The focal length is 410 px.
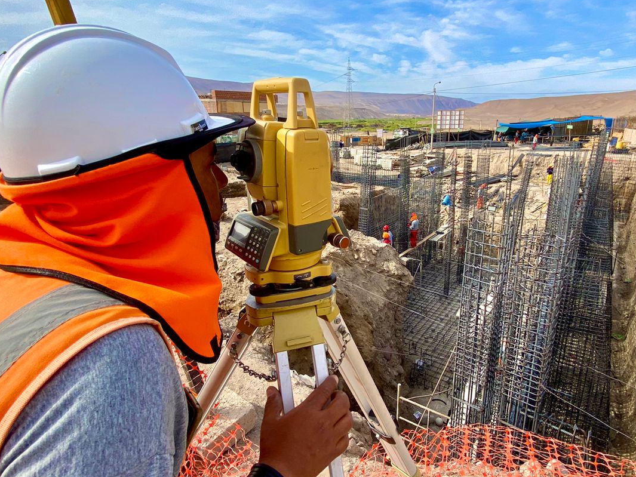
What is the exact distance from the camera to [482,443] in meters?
5.05

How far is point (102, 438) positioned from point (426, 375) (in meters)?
8.40

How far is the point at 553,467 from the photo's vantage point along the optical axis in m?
2.55

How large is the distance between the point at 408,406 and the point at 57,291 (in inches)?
292

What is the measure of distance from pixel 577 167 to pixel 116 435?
13.2 metres

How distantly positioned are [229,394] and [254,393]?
45 cm

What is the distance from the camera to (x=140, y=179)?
0.90 meters

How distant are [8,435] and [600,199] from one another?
67.3 ft

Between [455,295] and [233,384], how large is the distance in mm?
8503

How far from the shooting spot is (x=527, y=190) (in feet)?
36.4

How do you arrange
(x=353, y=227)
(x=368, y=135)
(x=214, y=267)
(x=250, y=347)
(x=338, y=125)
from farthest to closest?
(x=338, y=125) → (x=368, y=135) → (x=353, y=227) → (x=250, y=347) → (x=214, y=267)

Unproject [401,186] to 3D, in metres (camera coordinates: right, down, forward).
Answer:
(3.11, -1.91, 14.58)

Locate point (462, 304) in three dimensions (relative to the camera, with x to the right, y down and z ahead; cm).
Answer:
(243, 109, 651)

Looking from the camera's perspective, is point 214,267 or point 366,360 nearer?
point 214,267

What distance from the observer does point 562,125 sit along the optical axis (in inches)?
1323

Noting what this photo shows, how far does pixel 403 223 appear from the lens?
46.3 ft

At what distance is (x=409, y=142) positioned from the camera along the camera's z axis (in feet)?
106

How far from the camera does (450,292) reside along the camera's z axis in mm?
11478

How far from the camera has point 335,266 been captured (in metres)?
7.30

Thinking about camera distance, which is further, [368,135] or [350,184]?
[368,135]

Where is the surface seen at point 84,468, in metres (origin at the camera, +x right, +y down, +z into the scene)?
(-0.32, 0.32, 0.61)

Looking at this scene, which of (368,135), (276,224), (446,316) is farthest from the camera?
(368,135)

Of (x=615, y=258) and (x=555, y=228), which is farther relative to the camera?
(x=615, y=258)
